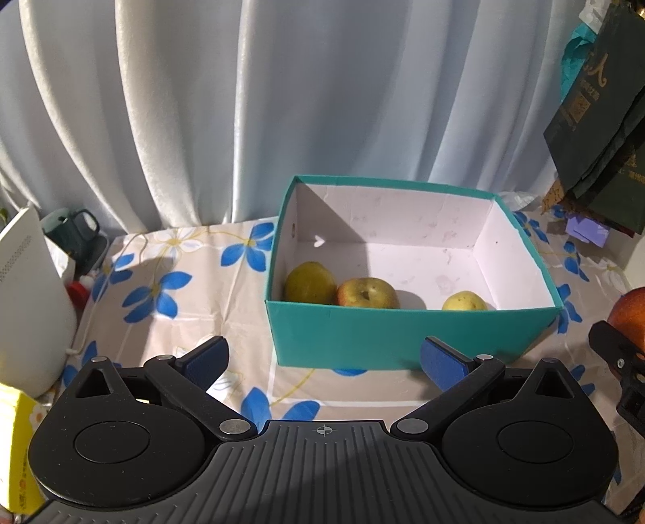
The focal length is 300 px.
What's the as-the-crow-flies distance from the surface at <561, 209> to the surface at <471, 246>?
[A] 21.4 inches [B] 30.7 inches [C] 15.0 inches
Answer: C
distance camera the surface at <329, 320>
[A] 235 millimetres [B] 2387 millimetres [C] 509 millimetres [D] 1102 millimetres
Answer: A
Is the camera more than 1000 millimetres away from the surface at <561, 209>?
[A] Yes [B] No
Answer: B
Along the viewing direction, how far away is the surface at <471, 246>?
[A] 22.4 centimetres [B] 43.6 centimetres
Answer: B
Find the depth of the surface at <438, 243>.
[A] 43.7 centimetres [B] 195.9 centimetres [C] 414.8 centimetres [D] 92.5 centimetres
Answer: A
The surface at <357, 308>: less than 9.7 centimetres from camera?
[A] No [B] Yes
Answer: A
